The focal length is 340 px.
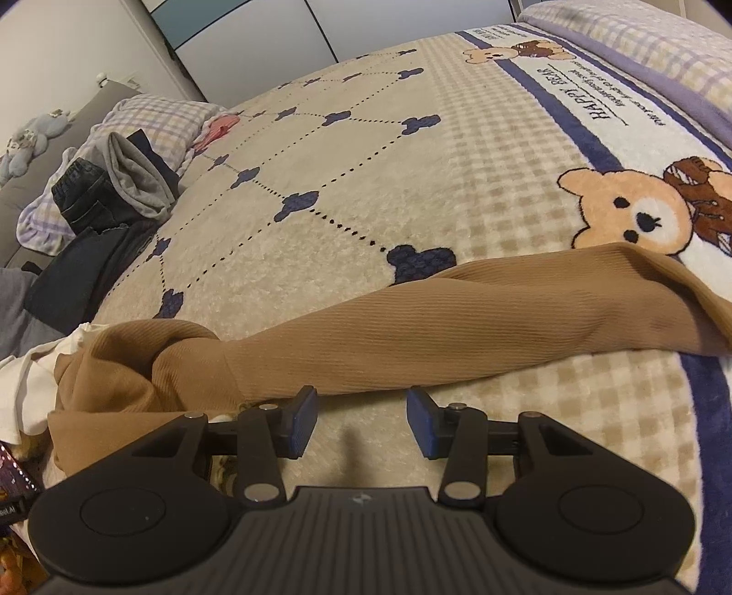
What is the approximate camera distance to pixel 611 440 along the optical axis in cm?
13.5

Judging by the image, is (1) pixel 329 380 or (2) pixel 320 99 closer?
(1) pixel 329 380

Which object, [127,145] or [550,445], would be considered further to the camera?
[127,145]

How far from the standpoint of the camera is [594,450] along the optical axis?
2.45 inches

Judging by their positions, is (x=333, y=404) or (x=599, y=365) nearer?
(x=599, y=365)

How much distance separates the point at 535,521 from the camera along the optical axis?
0.046 m

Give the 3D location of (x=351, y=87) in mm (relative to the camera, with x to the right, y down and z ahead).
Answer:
(-22, -513, 664)

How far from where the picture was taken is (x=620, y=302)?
0.153 meters

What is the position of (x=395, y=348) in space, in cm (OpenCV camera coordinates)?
(2.0, 2.1, 18.9)

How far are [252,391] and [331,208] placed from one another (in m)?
0.230

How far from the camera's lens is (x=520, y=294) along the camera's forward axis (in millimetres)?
173

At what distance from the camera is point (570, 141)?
0.929ft

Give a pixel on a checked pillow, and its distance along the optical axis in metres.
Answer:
(151,114), 0.766 metres

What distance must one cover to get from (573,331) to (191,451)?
0.184 meters

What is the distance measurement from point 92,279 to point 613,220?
76.1 centimetres

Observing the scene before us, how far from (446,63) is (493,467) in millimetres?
750

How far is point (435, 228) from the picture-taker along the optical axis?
0.279 m

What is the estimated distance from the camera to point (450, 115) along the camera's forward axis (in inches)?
16.08
